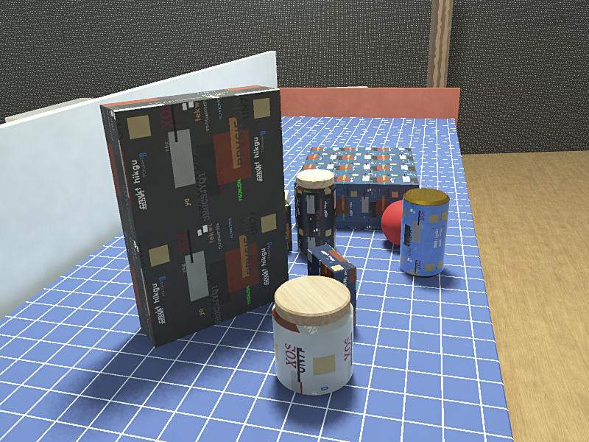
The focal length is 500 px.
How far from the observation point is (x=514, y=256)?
260.6cm

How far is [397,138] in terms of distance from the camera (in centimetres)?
154.9

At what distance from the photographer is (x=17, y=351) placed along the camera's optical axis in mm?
614

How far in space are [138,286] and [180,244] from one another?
0.251 ft

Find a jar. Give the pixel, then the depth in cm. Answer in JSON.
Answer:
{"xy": [313, 334], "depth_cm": 48.8}

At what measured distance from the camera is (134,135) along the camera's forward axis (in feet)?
1.69

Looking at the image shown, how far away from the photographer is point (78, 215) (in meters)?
0.85

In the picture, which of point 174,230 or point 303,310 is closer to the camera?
point 303,310

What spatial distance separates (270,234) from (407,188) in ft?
1.06

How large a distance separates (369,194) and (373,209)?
3.0 centimetres

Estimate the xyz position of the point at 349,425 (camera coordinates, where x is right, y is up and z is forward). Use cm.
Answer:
(5.4, -20.0, 48.6)

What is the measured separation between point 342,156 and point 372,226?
0.21 m

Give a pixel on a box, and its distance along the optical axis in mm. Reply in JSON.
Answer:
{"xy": [199, 205], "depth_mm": 584}

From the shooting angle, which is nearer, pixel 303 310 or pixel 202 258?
pixel 303 310

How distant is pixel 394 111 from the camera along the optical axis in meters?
1.82

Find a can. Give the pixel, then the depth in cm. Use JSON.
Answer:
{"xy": [423, 232], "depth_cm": 71.3}

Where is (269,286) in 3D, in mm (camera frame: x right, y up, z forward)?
(-34, -91, 685)

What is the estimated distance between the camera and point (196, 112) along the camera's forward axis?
54.7cm

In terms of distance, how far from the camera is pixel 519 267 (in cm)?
249.6
